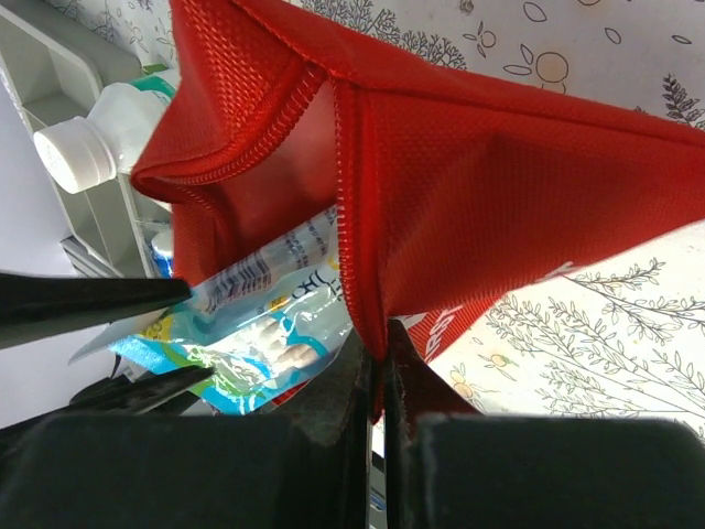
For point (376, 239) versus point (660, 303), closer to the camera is point (376, 239).
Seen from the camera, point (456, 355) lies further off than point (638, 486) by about two hundred thirty-five millimetres.
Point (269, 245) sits one hundred forty-one millimetres from the camera.
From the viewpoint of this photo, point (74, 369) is seven hundred ninety-six millimetres away.
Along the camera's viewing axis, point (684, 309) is one hundred sixty-five millimetres out.
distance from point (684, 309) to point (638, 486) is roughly one hundred seventy-one millimetres
